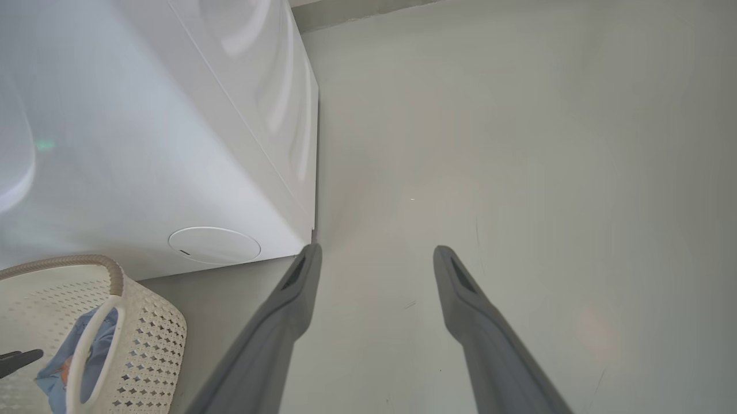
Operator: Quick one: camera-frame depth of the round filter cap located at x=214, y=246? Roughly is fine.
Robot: 0.36 meters
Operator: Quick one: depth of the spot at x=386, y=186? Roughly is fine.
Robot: 0.45 meters
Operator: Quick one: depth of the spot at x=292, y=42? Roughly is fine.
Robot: 0.45 meters
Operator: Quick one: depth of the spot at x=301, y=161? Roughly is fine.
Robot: 0.41 meters
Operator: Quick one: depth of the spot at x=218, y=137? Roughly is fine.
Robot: 0.22 meters
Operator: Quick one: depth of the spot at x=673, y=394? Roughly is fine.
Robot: 0.24 meters
